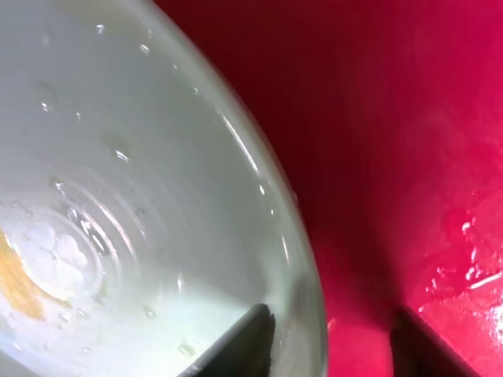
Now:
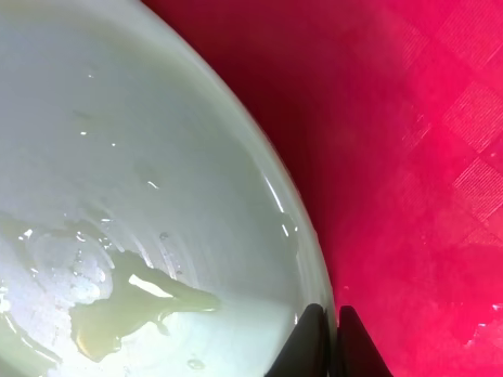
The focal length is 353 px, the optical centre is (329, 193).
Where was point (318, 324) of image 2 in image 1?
on the gripper
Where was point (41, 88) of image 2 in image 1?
out of view
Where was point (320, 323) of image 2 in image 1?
on the gripper
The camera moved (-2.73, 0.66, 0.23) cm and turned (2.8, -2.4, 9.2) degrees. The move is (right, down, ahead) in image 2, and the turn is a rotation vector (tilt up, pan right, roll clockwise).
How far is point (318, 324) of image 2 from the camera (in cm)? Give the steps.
Match in image 1: it moves with the camera, so can't triangulate
Depth ≈ 8.0 cm
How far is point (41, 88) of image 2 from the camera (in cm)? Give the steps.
Match in image 1: out of view, so can't triangulate
Depth ≈ 9.2 cm
